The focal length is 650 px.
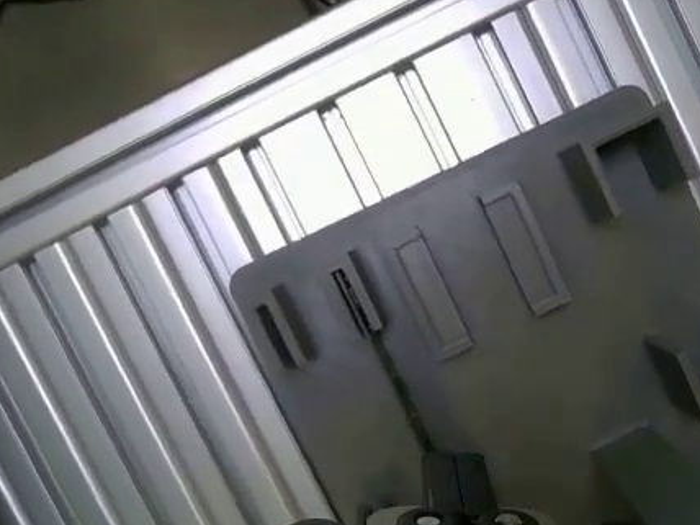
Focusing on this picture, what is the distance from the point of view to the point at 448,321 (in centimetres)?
28.0

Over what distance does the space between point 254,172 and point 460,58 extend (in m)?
0.109

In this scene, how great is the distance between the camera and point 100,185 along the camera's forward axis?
31.3 cm

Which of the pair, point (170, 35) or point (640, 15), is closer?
point (640, 15)

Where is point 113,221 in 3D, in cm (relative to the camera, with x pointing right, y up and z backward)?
(-11.0, 1.9, -31.3)

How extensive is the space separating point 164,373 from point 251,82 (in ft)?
0.468

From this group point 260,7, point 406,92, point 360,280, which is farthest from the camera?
point 260,7

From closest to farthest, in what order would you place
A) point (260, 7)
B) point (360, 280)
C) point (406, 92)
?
point (360, 280) → point (406, 92) → point (260, 7)

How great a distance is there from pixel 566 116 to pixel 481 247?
70 millimetres

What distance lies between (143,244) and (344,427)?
127mm

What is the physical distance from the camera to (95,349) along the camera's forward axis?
0.316 meters

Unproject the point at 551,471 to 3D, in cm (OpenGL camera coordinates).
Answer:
(9.3, -9.6, -28.7)

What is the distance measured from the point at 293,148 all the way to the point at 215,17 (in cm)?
99.6

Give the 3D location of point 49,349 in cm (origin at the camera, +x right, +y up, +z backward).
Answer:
(-14.3, -4.2, -31.8)

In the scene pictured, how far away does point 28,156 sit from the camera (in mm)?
1246

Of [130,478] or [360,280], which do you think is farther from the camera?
[130,478]

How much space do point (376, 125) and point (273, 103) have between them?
4.9 cm

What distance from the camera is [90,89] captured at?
1.226 metres

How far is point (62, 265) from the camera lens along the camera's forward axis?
0.315m

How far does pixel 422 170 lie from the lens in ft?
0.970

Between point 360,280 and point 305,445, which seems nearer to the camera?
point 360,280

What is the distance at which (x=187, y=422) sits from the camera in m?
0.313

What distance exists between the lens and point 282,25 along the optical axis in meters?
1.179
